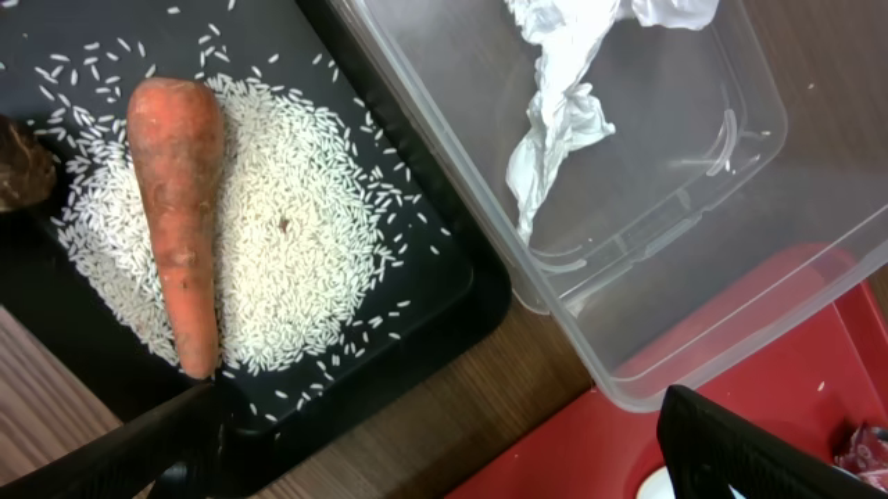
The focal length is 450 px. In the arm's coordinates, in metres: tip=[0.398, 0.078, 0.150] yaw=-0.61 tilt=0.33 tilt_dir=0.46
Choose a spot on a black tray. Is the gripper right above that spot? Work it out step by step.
Black tray: at (454, 283)
Where the gripper would land: (397, 263)
Error right in the image ≈ 0.032 m
Error up in the image ≈ -0.012 m
Image right, in the arm's axes = (cos(yaw), sin(yaw)) = (cos(-0.61), sin(-0.61)) = (0.820, -0.573)
Image up, in the arm's axes = (-sin(yaw), cos(yaw)) = (0.573, 0.820)
Move = error right * image right + error up * image up = 0.032 * (0.820, -0.573) + (-0.012) * (0.573, 0.820) = (0.019, -0.028) m
Goal = tip + move = (0.398, 0.078) + (0.019, -0.028) = (0.417, 0.050) m
Distance to move = sqrt(0.019^2 + (-0.028)^2) = 0.034 m
Lined up (within 0.02 m)? 0.034 >= 0.02, so no
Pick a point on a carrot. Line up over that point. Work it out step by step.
Carrot: at (174, 115)
Where the gripper would land: (397, 263)
Error right in the image ≈ -0.094 m
Error up in the image ≈ 0.072 m
Image right, in the arm's axes = (cos(yaw), sin(yaw)) = (cos(-0.61), sin(-0.61)) = (0.820, -0.573)
Image up, in the arm's axes = (-sin(yaw), cos(yaw)) = (0.573, 0.820)
Move = error right * image right + error up * image up = -0.094 * (0.820, -0.573) + 0.072 * (0.573, 0.820) = (-0.036, 0.113) m
Goal = tip + move = (0.398, 0.078) + (-0.036, 0.113) = (0.362, 0.191) m
Distance to move = sqrt((-0.036)^2 + 0.113^2) = 0.119 m
Already lined up (within 0.02 m)? 0.119 >= 0.02, so no
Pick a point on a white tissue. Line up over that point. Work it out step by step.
White tissue: at (565, 25)
Where the gripper would land: (397, 263)
Error right in the image ≈ 0.074 m
Error up in the image ≈ 0.116 m
Image right, in the arm's axes = (cos(yaw), sin(yaw)) = (cos(-0.61), sin(-0.61)) = (0.820, -0.573)
Image up, in the arm's axes = (-sin(yaw), cos(yaw)) = (0.573, 0.820)
Move = error right * image right + error up * image up = 0.074 * (0.820, -0.573) + 0.116 * (0.573, 0.820) = (0.127, 0.053) m
Goal = tip + move = (0.398, 0.078) + (0.127, 0.053) = (0.525, 0.131) m
Distance to move = sqrt(0.127^2 + 0.053^2) = 0.138 m
Already lined up (within 0.02 m)? 0.138 >= 0.02, so no
